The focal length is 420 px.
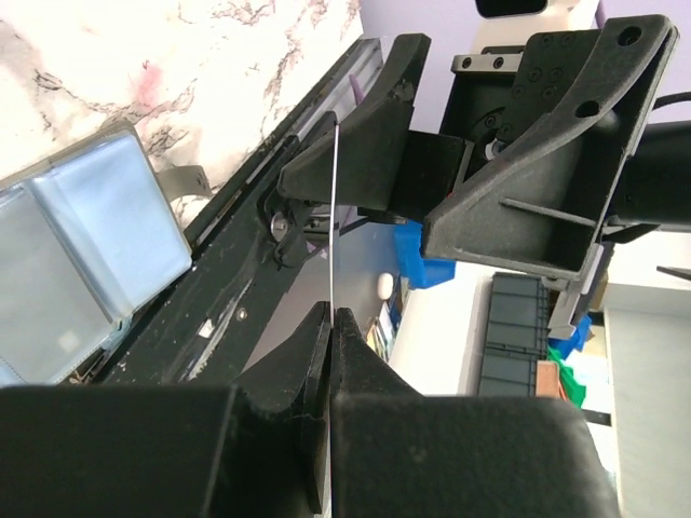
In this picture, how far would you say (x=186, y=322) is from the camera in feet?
1.087

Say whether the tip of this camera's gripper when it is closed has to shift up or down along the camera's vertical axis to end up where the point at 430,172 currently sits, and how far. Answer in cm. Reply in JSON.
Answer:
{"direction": "up", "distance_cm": 7.0}

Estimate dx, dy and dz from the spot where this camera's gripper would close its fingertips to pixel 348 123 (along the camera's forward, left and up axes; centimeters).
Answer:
(7.3, -0.6, 9.3)

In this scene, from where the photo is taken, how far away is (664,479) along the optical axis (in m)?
2.157

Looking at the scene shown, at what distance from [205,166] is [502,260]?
25.7 centimetres

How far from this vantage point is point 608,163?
163 millimetres

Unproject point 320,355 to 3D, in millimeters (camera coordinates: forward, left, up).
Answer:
(96, 6, -21)

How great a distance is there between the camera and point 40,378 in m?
0.217

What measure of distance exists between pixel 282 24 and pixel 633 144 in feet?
1.185

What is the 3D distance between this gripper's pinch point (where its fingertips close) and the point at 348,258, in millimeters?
480

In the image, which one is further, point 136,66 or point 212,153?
point 212,153

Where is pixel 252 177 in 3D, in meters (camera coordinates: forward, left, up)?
(0.395, 0.090, 0.081)

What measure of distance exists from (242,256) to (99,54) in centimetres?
19.3

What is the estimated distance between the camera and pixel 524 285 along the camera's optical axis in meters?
2.785

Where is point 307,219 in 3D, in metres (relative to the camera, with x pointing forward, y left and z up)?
(0.486, 0.047, 0.051)

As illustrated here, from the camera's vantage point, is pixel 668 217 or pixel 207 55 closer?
pixel 668 217

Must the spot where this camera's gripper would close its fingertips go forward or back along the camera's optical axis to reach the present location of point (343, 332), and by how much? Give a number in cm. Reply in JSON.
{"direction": "back", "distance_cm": 3.7}

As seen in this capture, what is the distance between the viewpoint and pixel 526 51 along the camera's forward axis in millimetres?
197

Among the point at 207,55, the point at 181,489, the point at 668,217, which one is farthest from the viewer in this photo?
the point at 207,55

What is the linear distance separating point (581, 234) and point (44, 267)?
0.252m

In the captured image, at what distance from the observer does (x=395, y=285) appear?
855 mm

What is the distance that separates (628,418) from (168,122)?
288.9 cm

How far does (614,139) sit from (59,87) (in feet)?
0.874

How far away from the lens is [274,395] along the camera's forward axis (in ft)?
0.235

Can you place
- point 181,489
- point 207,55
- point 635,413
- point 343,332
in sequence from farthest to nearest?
point 635,413
point 207,55
point 343,332
point 181,489

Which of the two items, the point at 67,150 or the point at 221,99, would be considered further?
the point at 221,99

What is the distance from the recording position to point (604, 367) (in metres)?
2.627
